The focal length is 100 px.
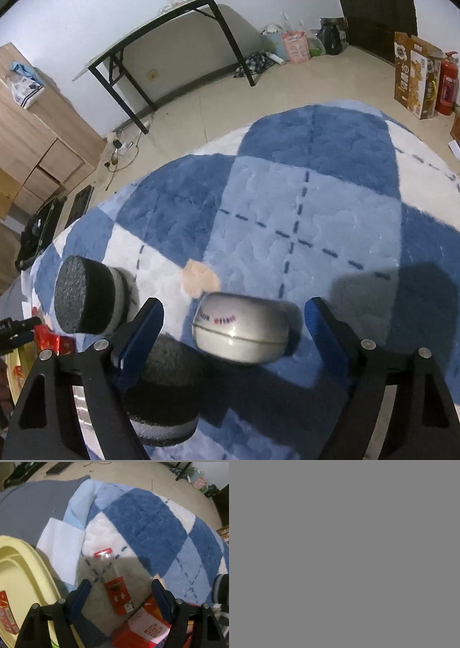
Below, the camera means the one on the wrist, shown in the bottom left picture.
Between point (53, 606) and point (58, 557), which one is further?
point (58, 557)

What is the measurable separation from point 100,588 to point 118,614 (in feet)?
0.117

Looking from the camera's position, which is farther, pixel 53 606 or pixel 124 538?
pixel 124 538

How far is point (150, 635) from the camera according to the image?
0.077m

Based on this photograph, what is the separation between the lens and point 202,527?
0.126m

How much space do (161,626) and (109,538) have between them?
11.1cm

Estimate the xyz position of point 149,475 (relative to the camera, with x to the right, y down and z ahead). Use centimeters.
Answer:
(35.9, -85.6, 79.4)

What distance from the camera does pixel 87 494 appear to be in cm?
11.0

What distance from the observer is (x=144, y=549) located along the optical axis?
0.359ft

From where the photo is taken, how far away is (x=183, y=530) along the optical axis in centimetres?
12.0

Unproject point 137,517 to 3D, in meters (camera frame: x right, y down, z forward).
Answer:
(0.028, -0.045, 0.114)

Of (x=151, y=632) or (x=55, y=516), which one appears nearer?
(x=151, y=632)

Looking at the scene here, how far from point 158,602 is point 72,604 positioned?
7.6cm

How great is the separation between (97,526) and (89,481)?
81 mm

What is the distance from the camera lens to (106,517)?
10.9 centimetres

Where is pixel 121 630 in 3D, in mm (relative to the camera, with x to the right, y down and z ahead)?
(7, 85, 89)

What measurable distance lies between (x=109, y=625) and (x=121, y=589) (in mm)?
49

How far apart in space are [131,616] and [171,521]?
134 mm

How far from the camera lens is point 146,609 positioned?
92 millimetres

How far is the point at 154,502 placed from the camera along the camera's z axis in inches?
4.81

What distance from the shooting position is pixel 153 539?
0.368 ft
